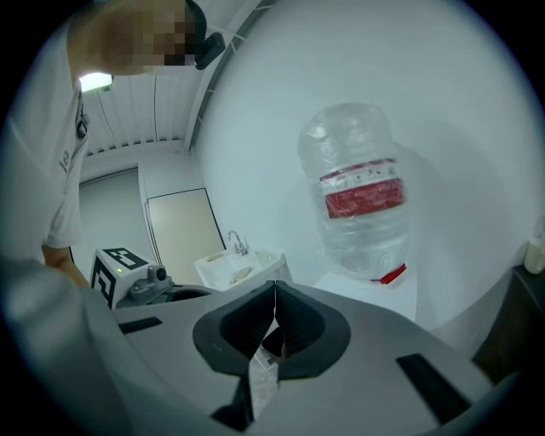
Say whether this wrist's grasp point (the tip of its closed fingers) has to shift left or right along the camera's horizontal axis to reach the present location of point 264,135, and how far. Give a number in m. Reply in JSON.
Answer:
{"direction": "left", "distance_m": 0.052}

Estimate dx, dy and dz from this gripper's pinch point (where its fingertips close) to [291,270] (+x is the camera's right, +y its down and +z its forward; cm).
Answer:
(12.1, 29.7, 70.2)

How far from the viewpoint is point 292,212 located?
0.691 metres

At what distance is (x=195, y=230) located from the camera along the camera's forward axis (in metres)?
1.562

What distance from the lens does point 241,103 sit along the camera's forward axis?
2.518 ft

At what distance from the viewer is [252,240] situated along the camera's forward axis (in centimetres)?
108.5

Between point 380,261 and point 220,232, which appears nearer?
point 380,261

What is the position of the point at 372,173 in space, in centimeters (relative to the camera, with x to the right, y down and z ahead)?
(18.8, -8.4, 20.4)

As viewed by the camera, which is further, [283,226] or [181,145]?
[181,145]

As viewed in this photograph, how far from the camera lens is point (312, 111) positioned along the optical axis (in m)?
0.453

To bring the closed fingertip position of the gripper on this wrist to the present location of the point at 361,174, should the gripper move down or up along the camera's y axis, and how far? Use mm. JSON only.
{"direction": "up", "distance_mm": 136}

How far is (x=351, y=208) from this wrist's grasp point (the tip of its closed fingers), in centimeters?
22.2

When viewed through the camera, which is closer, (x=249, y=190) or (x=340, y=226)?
(x=340, y=226)

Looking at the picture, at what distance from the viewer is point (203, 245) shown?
5.137 ft

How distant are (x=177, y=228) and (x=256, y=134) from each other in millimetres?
1505

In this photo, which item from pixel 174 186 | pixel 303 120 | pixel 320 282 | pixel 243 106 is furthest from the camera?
pixel 174 186

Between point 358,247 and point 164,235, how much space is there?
1.904m

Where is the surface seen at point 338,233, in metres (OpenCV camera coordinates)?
(0.146, 0.038, 0.274)

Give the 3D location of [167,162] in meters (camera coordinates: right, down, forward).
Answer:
(-1.726, -0.890, 1.635)

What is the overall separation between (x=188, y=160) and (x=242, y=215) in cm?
166.7

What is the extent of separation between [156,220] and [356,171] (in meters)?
2.006

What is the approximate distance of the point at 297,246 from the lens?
2.366 feet

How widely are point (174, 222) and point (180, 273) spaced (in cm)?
65.9

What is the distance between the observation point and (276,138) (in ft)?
2.100

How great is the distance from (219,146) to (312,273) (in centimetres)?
138.5

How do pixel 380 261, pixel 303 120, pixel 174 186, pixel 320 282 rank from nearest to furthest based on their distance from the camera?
1. pixel 380 261
2. pixel 320 282
3. pixel 303 120
4. pixel 174 186

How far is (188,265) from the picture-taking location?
1.388 m
